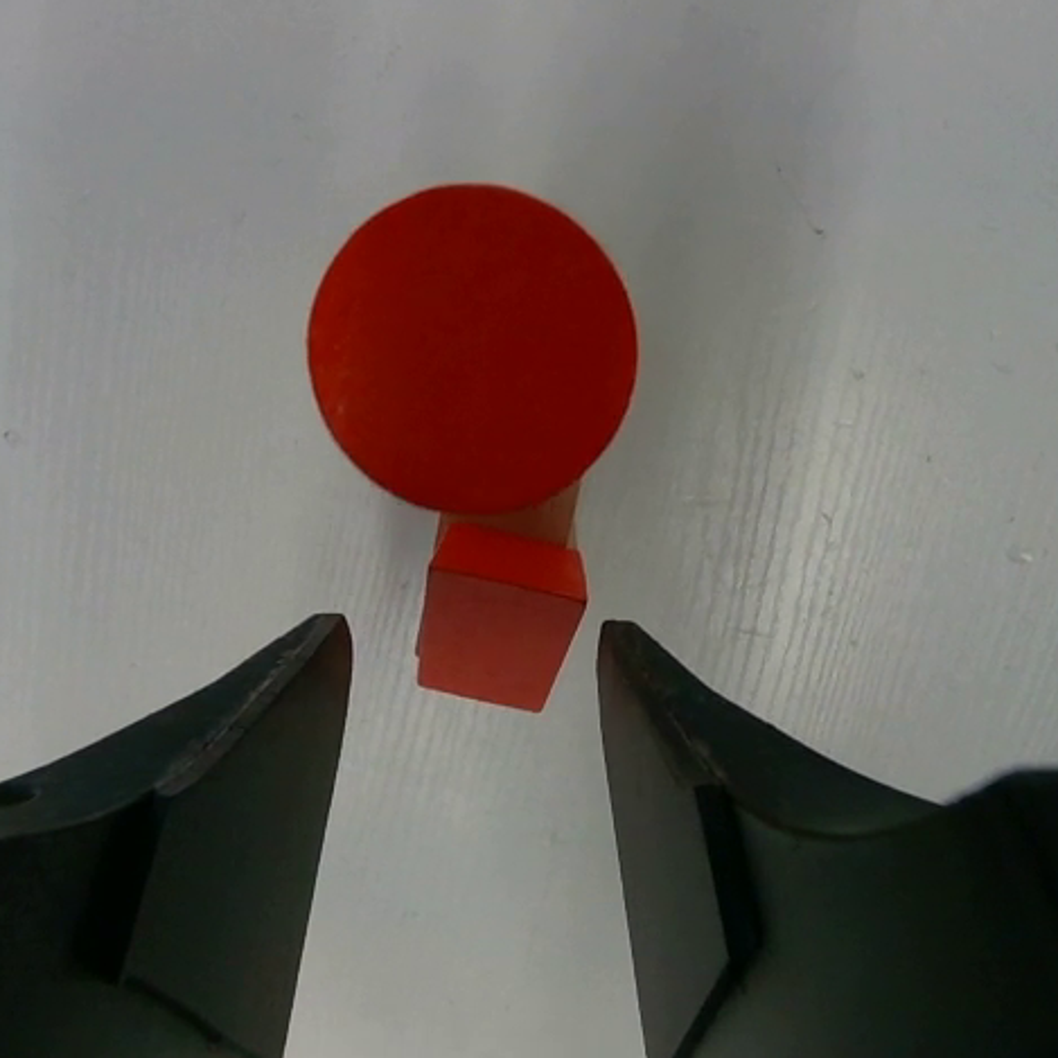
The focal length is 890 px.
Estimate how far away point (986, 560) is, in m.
0.23
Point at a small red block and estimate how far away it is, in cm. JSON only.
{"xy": [506, 601], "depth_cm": 14.0}
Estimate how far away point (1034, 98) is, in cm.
20.2
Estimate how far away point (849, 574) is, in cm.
22.8
